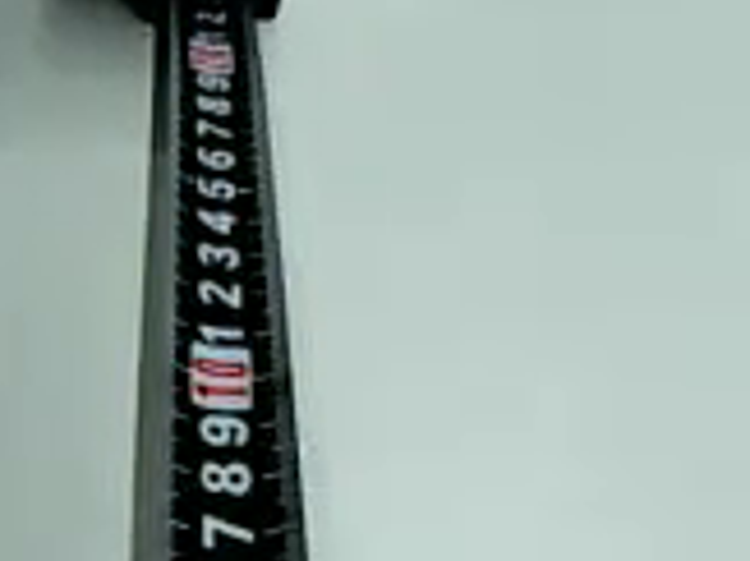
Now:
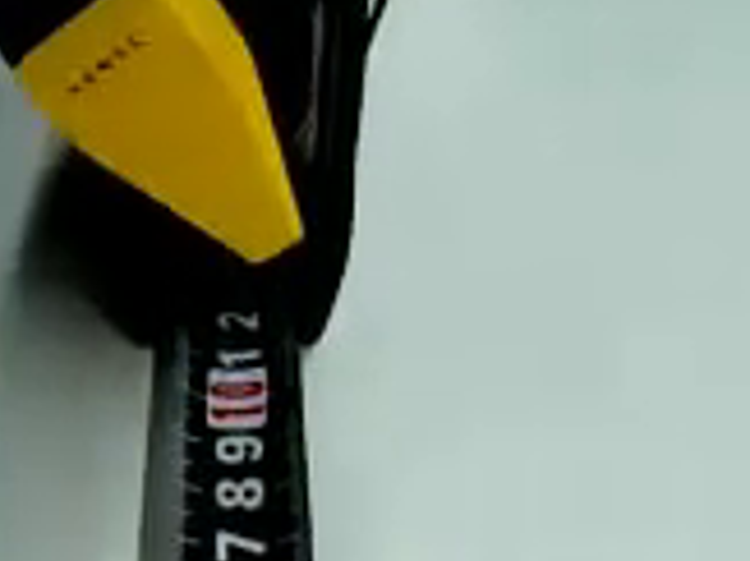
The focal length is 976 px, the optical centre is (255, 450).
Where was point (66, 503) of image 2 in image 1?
[101, 118]
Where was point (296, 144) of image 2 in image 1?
out of view
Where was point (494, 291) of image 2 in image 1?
out of view
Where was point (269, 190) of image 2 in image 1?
out of view
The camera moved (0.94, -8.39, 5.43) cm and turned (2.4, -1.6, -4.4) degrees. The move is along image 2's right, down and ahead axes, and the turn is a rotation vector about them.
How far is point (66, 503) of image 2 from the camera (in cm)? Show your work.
In image 1: (101, 118)
Lens distortion: too large to triangulate
Depth ≈ 17.7 cm
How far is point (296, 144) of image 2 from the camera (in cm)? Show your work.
In image 1: out of view, so can't triangulate
Depth ≈ 16.5 cm
